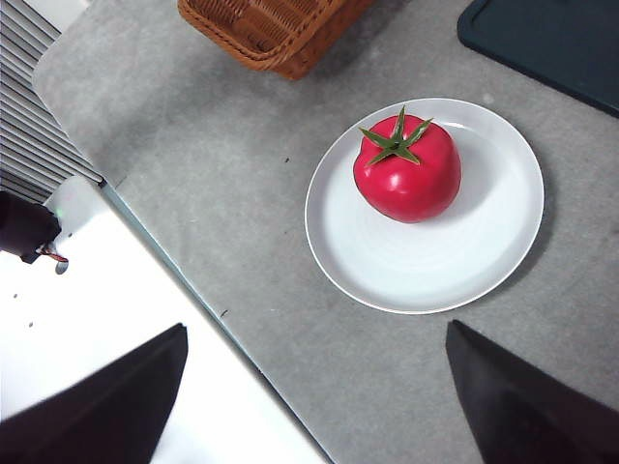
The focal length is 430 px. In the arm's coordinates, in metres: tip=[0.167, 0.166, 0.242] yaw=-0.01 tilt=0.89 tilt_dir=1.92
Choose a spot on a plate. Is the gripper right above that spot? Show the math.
Plate: pixel (435, 265)
Going straight down, the gripper lands at: (439, 399)
Offset right in the picture: about 0.009 m
Offset up in the picture: about 0.096 m
Picture right, in the arm's axes = (cos(yaw), sin(yaw)) = (cos(-0.01), sin(-0.01)) = (1.000, -0.010)
Picture up, in the arm's axes = (-sin(yaw), cos(yaw)) = (0.010, 1.000)
Move = offset right * picture right + offset up * picture up = 0.009 * (1.000, -0.010) + 0.096 * (0.010, 1.000) = (0.010, 0.096) m
Goal = tip + move = (0.167, 0.166) + (0.010, 0.096) = (0.177, 0.262) m
Length of the move = sqrt(0.010^2 + 0.096^2) = 0.097 m
Lined up (within 0.02 m)? 0.097 >= 0.02, so no
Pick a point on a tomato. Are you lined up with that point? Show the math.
Tomato: pixel (407, 174)
Going straight down, the gripper lands at: (439, 399)
Offset right in the picture: about 0.005 m, ignoring height (the point only appears left of the landing spot because of the viewpoint)
Offset up in the picture: about 0.140 m
Picture right, in the arm's axes = (cos(yaw), sin(yaw)) = (cos(-0.01), sin(-0.01)) = (1.000, -0.010)
Picture up, in the arm's axes = (-sin(yaw), cos(yaw)) = (0.010, 1.000)
Move = offset right * picture right + offset up * picture up = 0.005 * (1.000, -0.010) + 0.140 * (0.010, 1.000) = (0.006, 0.140) m
Goal = tip + move = (0.167, 0.166) + (0.006, 0.140) = (0.173, 0.306) m
Length of the move = sqrt(0.006^2 + 0.140^2) = 0.140 m
Lined up (within 0.02 m)? 0.140 >= 0.02, so no
